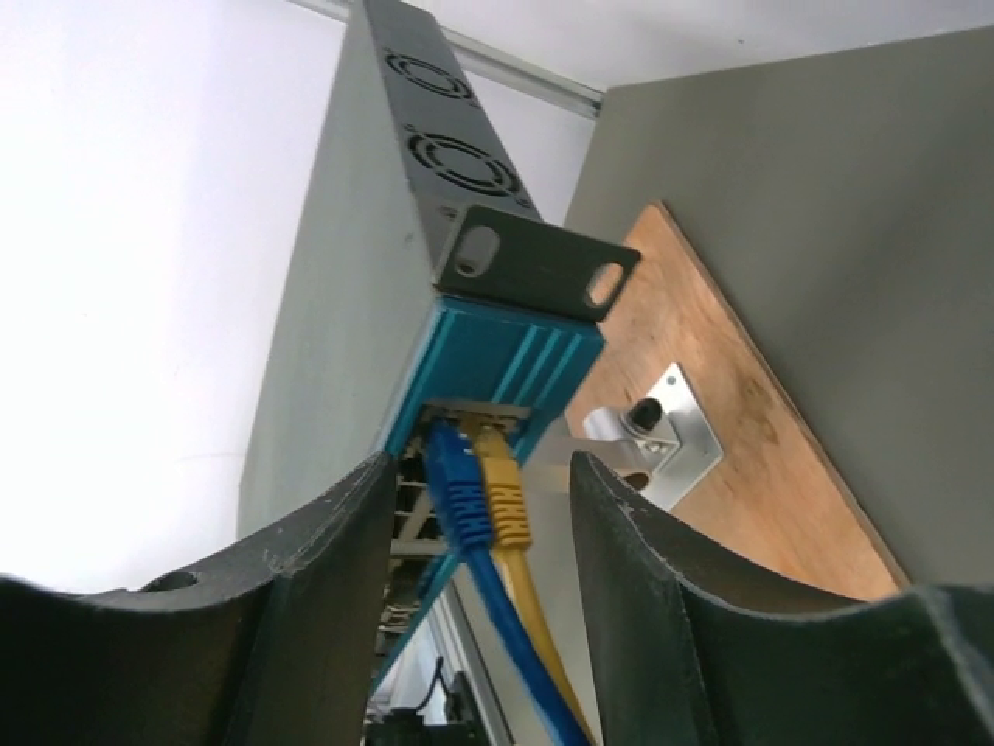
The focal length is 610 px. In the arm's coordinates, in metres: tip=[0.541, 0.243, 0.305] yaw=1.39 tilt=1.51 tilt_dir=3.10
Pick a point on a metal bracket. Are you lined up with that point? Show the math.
Metal bracket: at (681, 449)
Going straight down, the gripper lands at: (481, 460)
Offset right in the picture ≈ -0.201 m, after correcting for the viewing angle (in raw pixels, the point is right of the landing spot)
Offset up in the picture ≈ 0.139 m
Picture right, in the arm's axes = (cos(yaw), sin(yaw)) = (cos(1.39), sin(1.39)) = (0.180, 0.984)
Picture up, in the arm's axes = (-sin(yaw), cos(yaw)) = (-0.984, 0.180)
Move = offset right × picture right + offset up × picture up = -0.201 × (0.180, 0.984) + 0.139 × (-0.984, 0.180) = (-0.173, -0.173) m
Target = tip + move = (0.541, 0.243) + (-0.173, -0.173) = (0.368, 0.070) m
Length of the move = √((-0.173)² + (-0.173)²) = 0.245 m
Lined up (within 0.02 m)? 0.245 ≥ 0.02, so no
